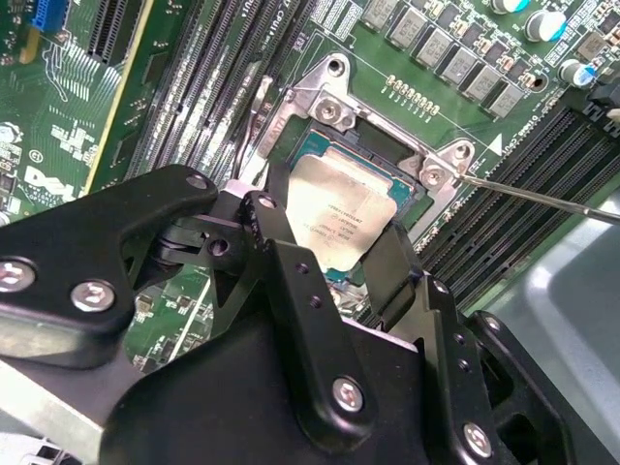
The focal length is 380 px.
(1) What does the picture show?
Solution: A black robotic gripper holds a computer processor at a socket on a green circuit board, with long black slots on either side.
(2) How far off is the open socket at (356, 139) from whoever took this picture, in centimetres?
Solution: 14.0 centimeters
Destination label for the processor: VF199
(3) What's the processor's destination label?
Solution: VF199
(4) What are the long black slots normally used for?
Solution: Holding memory modules.
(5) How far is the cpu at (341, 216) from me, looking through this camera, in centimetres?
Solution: 14.6 centimeters
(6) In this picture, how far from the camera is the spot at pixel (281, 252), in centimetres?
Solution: 8.8 centimeters
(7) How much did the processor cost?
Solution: Can't tell from the photo.
